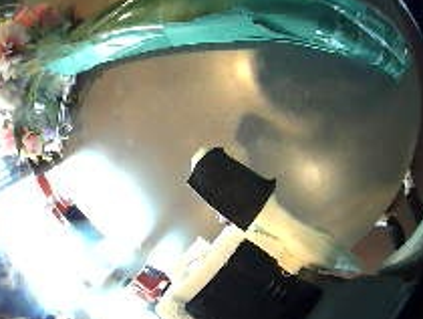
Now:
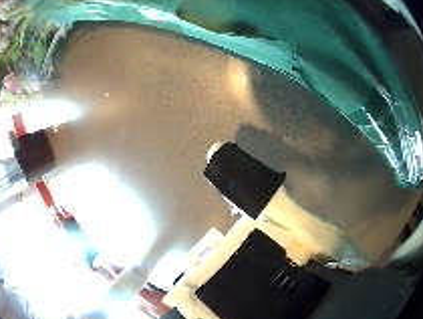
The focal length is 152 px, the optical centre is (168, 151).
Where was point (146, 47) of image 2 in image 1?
[152, 80]
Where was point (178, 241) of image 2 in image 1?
[176, 227]
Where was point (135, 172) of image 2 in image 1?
[142, 173]
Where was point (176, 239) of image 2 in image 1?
[175, 225]
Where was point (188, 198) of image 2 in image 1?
[183, 195]
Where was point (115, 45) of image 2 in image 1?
[125, 72]
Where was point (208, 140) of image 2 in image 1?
[198, 156]
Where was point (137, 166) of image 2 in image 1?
[144, 169]
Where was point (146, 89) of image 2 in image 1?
[152, 113]
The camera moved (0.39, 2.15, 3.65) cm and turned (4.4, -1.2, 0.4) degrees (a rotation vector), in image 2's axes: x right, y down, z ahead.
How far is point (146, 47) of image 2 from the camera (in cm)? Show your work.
In image 1: (152, 80)
Lens distortion: too large to triangulate
Depth by eye: about 9.5 cm
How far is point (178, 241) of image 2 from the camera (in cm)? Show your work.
In image 1: (176, 227)
Lens distortion: too large to triangulate
Depth by eye: about 16.2 cm
